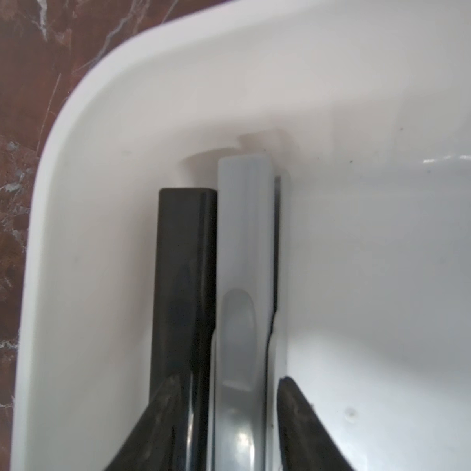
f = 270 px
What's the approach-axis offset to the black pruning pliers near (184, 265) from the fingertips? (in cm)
~2.9 centimeters
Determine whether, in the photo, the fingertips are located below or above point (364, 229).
Below
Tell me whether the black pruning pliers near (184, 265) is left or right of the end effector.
Left
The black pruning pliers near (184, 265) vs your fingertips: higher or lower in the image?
Higher
